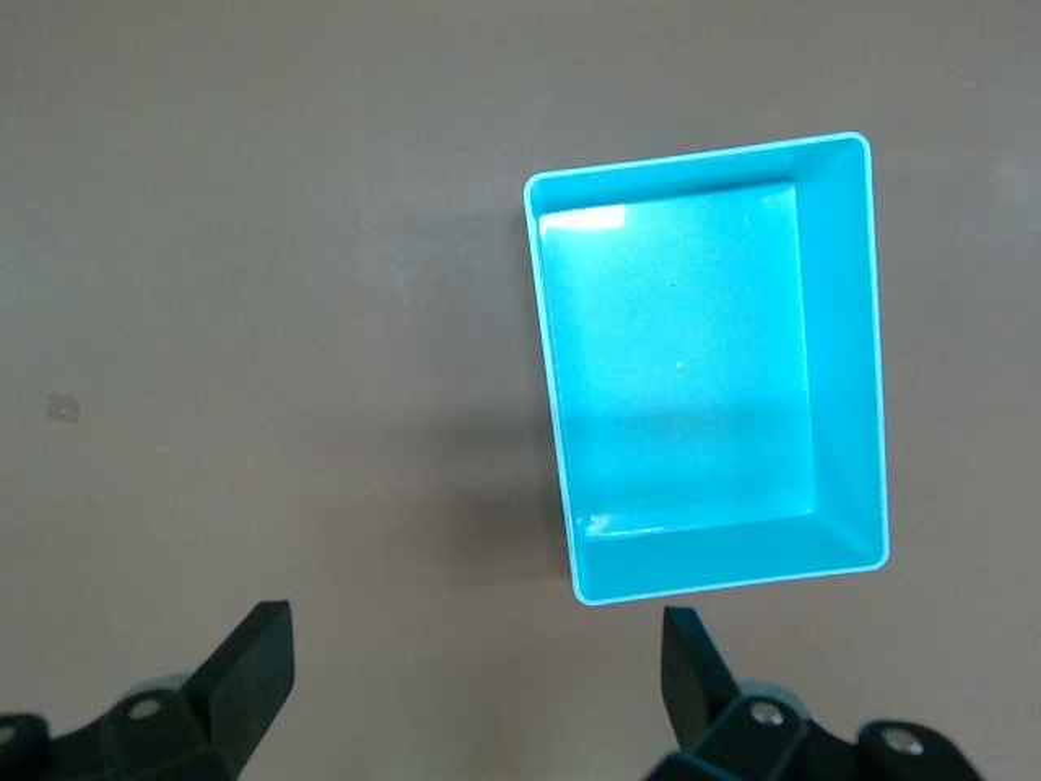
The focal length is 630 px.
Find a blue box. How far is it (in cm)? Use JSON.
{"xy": [706, 288], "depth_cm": 54.5}
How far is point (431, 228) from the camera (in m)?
0.54
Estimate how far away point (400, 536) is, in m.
0.58
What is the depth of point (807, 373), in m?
0.56
